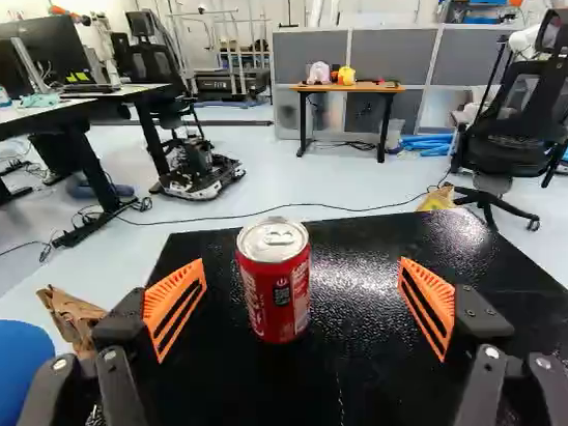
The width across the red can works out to 50 mm.
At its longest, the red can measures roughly 112 mm.
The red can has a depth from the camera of 183 mm.
